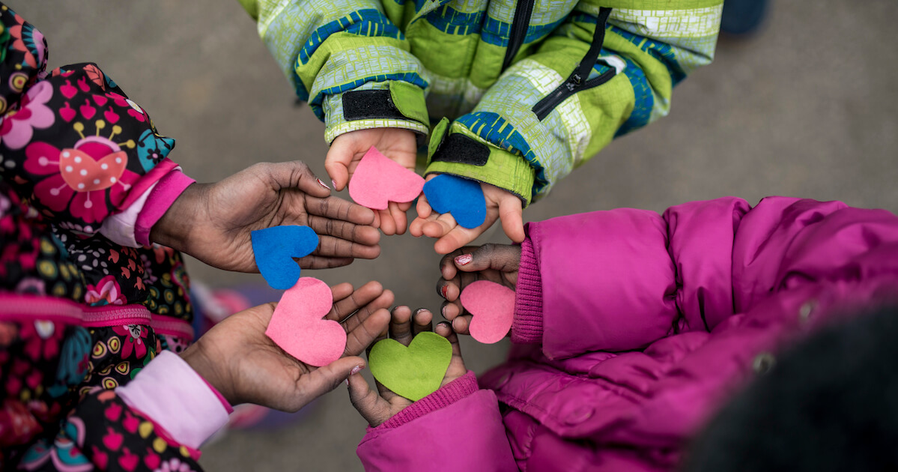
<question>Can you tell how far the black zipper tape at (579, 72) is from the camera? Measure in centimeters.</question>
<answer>In camera coordinates, the black zipper tape at (579, 72) has a depth of 43.5 cm.</answer>
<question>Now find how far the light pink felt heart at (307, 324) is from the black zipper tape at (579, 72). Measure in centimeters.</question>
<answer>The straight-line distance between the black zipper tape at (579, 72) and the light pink felt heart at (307, 324) is 26.4 cm.</answer>
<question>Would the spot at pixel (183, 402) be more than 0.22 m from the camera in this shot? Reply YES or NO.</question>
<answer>YES</answer>
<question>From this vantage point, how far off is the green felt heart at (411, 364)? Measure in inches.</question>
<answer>The green felt heart at (411, 364) appears at a camera distance of 17.1 in.</answer>
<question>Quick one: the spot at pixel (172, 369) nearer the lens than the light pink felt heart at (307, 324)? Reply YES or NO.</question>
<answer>YES</answer>
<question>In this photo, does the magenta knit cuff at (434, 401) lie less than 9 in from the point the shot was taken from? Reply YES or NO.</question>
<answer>NO</answer>
